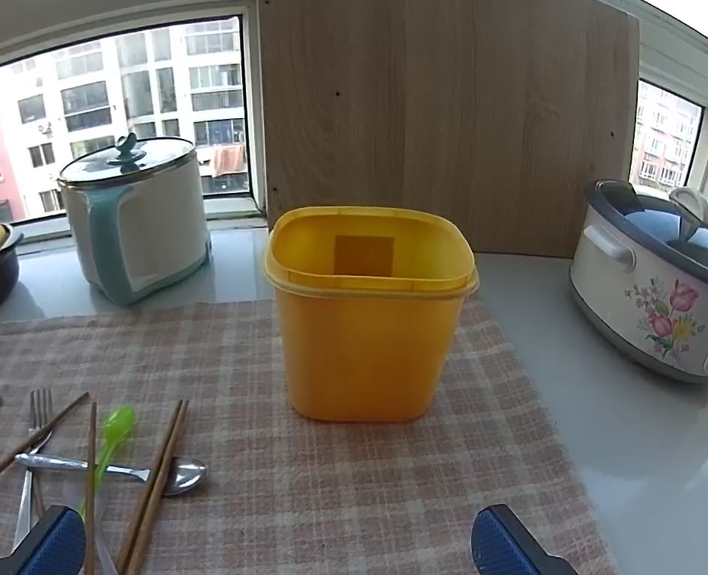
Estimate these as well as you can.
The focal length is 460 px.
From this vantage point, how far off is the yellow tub seen at [368, 319]?
(a) 0.293 meters
(b) 0.152 meters
a
From this vantage point, how far off is the checked cloth seen at [364, 551]?
(a) 0.267 meters
(b) 0.179 meters
(c) 0.398 meters
a
From this vantage point, how far off is the metal spoon seen at [140, 472]?
(a) 0.451 meters
(b) 0.295 meters
(c) 0.194 meters
(d) 0.127 meters
b
From this vantage point, how far off is the spot at [321, 436]?
(a) 0.348 meters
(b) 1.085 meters
(c) 0.614 meters
(d) 0.197 meters
a
From this vantage point, how far off is the spot at [202, 370]?
(a) 0.400 meters
(b) 1.643 meters
(c) 3.331 meters
(d) 0.810 meters
a
From this vantage point, how far off is the spot at [143, 69]?
(a) 1.165 meters
(b) 0.565 meters
b
I'm trying to figure out how much farther back the spot at [395, 459] is than the spot at [131, 507]. Any idea?
(a) 0.216 meters
(b) 0.061 meters
(c) 0.115 meters
b
